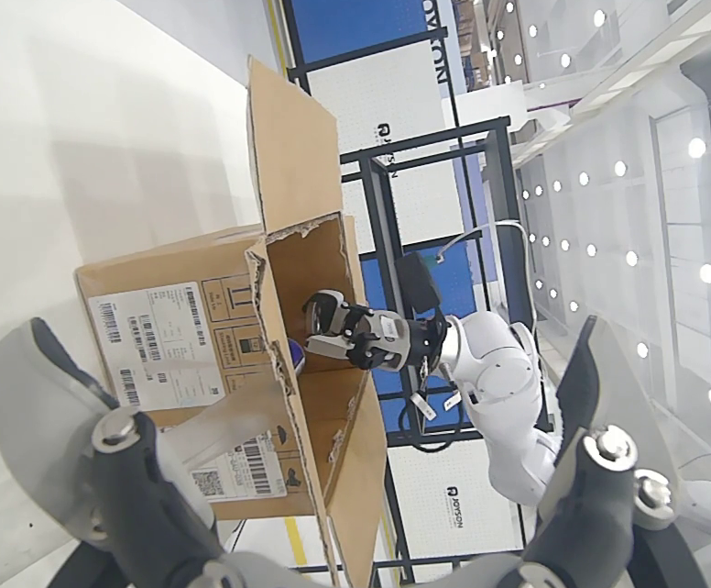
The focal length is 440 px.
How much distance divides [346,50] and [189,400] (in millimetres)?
3330

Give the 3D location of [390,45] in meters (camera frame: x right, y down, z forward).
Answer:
(0.248, -1.752, 3.086)

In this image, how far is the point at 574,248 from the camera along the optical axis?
6005 millimetres

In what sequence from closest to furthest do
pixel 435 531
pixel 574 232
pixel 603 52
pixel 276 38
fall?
pixel 276 38 → pixel 435 531 → pixel 603 52 → pixel 574 232

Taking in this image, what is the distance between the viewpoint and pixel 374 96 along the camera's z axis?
10.360 ft

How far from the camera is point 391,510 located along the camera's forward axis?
3.51m

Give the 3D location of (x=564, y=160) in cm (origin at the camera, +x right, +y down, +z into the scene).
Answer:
(290.0, -185.7, 594.9)

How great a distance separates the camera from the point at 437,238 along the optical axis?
127.63 inches

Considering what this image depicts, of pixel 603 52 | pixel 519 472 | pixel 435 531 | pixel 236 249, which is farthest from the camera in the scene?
pixel 603 52

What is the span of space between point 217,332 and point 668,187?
5.46 metres

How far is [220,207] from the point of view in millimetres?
598

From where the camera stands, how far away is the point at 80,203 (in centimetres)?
36.5

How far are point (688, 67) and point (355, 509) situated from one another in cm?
550.6

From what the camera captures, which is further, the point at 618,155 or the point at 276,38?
the point at 618,155

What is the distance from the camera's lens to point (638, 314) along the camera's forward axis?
511.8 cm

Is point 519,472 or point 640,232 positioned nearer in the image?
point 519,472

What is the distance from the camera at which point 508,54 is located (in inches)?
210.25

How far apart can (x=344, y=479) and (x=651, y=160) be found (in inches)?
214.62

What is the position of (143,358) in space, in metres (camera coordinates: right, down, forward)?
(-0.170, 0.051, 0.355)

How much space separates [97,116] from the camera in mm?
400

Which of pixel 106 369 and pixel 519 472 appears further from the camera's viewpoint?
pixel 519 472

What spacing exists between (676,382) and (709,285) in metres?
1.20

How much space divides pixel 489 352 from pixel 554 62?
585.9 cm
